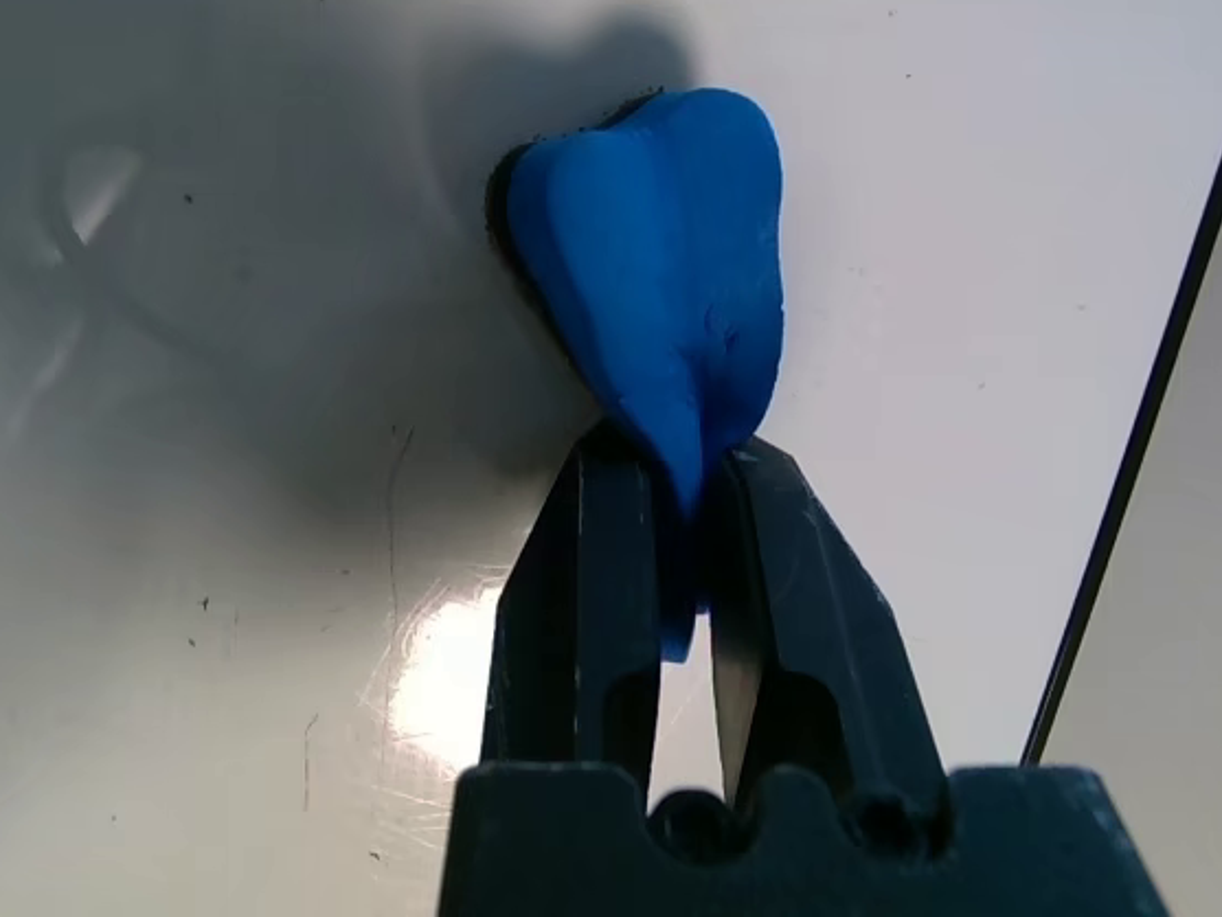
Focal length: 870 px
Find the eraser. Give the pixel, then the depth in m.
659,292, 0.105 m
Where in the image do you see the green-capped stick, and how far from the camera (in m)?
Not visible.
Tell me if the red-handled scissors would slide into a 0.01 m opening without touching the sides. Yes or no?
Can't see any red-handled scissors.
